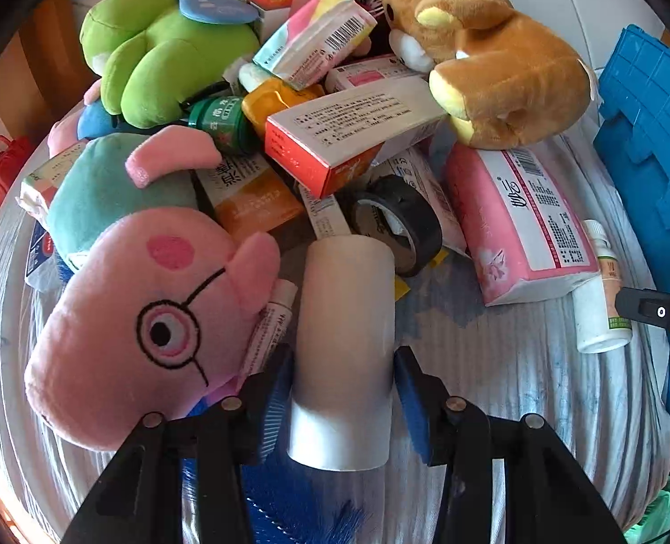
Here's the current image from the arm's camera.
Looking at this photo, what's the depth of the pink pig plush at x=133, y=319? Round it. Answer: 3 inches
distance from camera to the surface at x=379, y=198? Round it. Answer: 5 inches
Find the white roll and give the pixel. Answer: x=345, y=319
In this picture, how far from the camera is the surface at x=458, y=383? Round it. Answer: 5 inches
